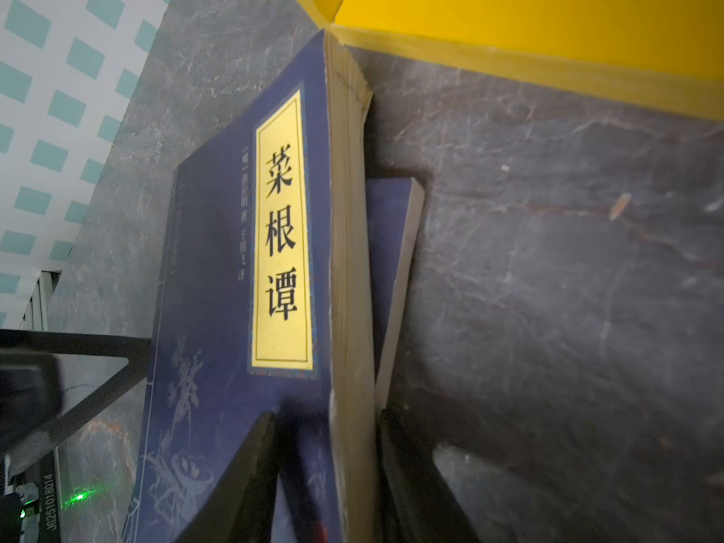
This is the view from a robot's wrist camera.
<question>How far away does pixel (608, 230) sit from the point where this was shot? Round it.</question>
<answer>roughly 8 cm</answer>
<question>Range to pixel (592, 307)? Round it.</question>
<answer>roughly 8 cm</answer>
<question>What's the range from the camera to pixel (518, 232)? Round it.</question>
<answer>roughly 9 cm</answer>
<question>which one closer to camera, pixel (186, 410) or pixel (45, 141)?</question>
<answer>pixel (186, 410)</answer>
